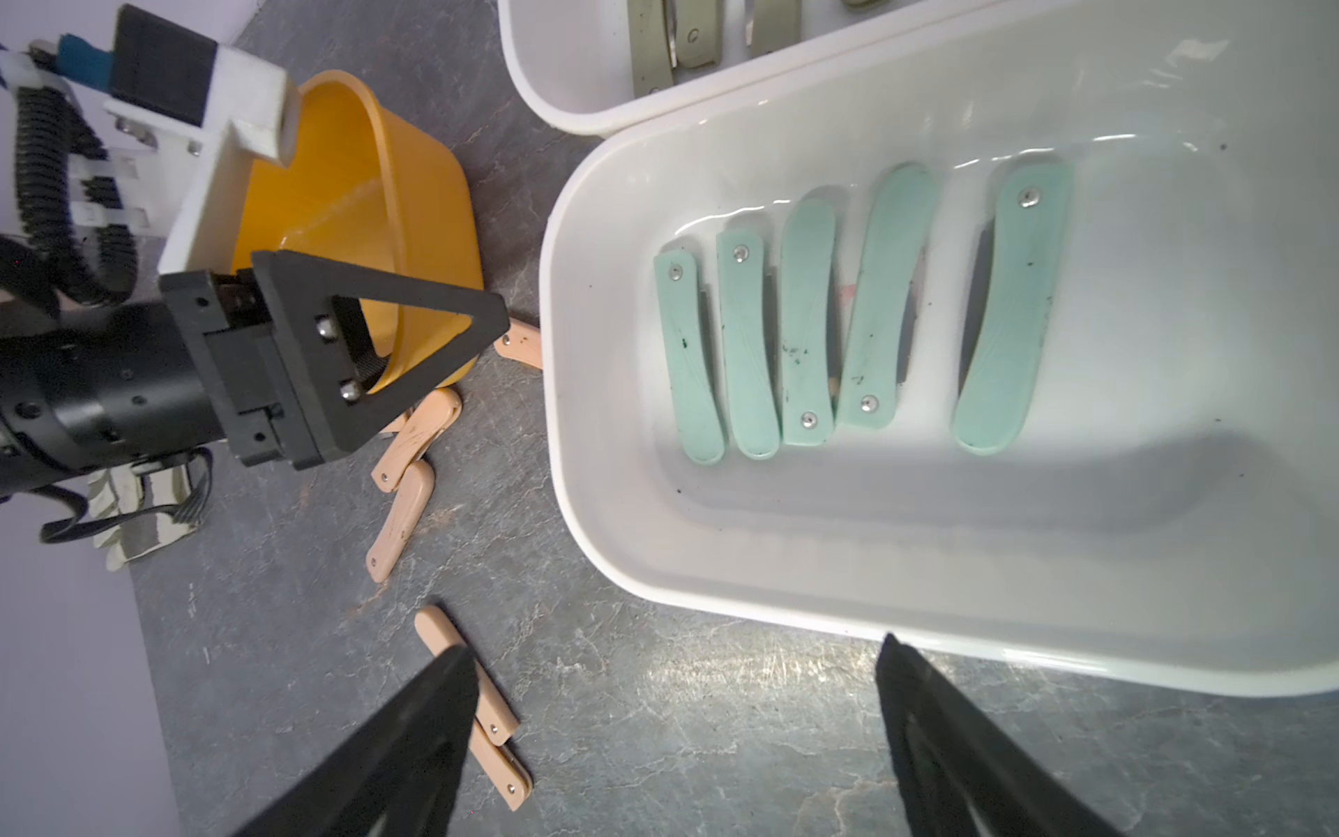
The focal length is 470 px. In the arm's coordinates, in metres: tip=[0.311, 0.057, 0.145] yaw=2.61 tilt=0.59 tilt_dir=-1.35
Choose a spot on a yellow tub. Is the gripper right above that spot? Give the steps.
Yellow tub: pixel (441, 253)
Spot straight below the gripper: (794, 516)
Offset right in the image ≈ -0.180 m
Offset up in the image ≈ 0.120 m
Image right, in the arm's axes = (cos(yaw), sin(yaw)) = (cos(2.61), sin(2.61)) = (-0.862, 0.507)
Image up, in the arm's axes = (-sin(yaw), cos(yaw)) = (-0.507, -0.862)
Move = offset right × image right + offset up × image up = -0.180 × (-0.862, 0.507) + 0.120 × (-0.507, -0.862) = (0.094, -0.195) m
New position = tip + move = (0.311, 0.057) + (0.094, -0.195) = (0.405, -0.138) m
Length of the move = √(0.094² + (-0.195)²) = 0.216 m
Lined up (within 0.02 m)? 0.216 ≥ 0.02, so no
